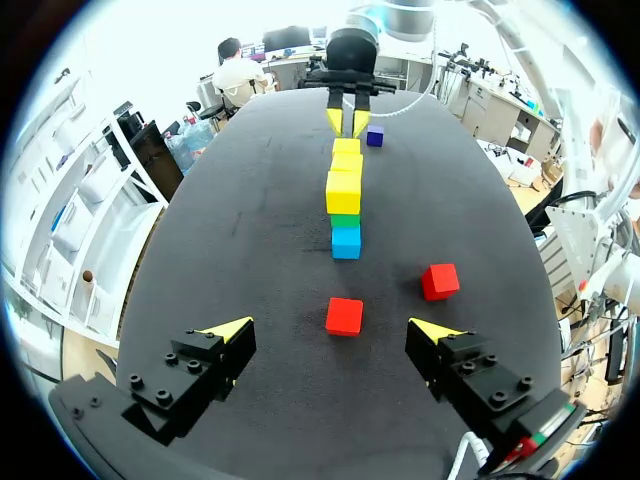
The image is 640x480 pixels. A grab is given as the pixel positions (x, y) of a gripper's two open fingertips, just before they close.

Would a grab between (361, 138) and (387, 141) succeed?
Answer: Yes

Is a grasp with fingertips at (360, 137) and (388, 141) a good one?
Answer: Yes

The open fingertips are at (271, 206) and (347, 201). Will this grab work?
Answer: No

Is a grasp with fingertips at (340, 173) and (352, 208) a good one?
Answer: No

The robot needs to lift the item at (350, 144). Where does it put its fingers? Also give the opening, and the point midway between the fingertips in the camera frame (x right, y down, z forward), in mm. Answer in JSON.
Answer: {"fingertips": [[323, 182], [370, 185]], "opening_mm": 52, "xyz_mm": [19, -68, 224]}

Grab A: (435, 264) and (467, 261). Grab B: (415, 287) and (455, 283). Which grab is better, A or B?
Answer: B

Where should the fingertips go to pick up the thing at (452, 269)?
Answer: [[417, 271], [454, 301]]

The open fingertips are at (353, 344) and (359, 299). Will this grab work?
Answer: Yes

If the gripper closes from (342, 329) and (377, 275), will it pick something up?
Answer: No

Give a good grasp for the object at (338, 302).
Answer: [[318, 317], [370, 322]]

